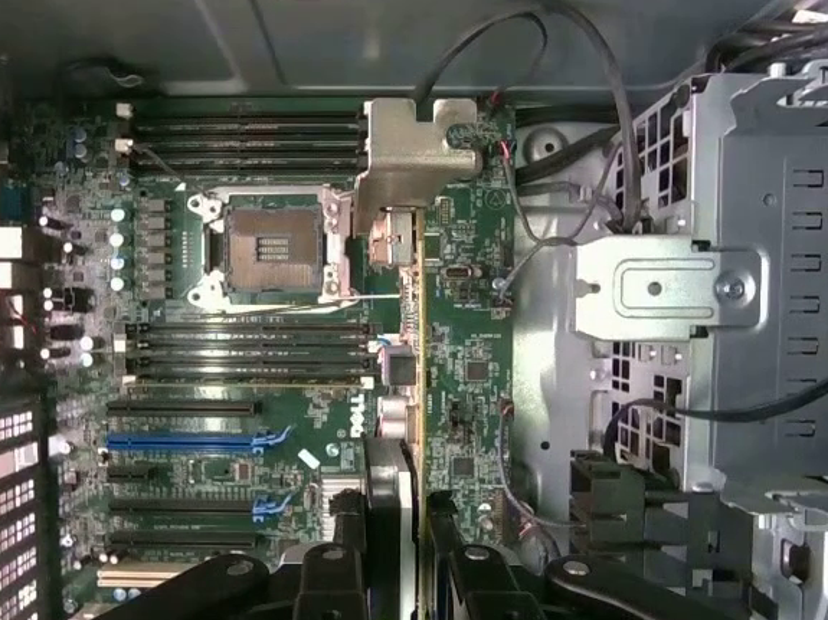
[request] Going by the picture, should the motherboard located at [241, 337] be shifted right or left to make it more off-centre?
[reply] left
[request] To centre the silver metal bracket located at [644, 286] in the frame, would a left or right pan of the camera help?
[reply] right
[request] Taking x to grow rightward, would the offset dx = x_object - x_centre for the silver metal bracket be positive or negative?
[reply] positive
